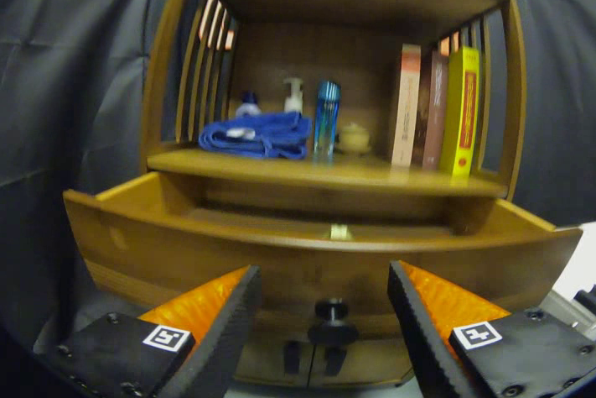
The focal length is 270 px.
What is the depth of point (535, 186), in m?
1.087
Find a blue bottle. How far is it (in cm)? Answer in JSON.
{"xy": [328, 88], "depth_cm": 61.9}
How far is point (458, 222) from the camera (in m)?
0.464
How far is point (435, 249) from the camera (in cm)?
18.6
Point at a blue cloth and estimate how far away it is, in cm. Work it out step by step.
Position in the image: (279, 130)
Endpoints: (202, 131), (308, 136)
Size in pixels = √((308 − 202)² + (136 − 131)²) = 106 px
Actual size ≈ 18.8 cm
Depth = focal length × actual size ÷ size in pixels = 270 × 18.8 ÷ 106 = 47.9 cm
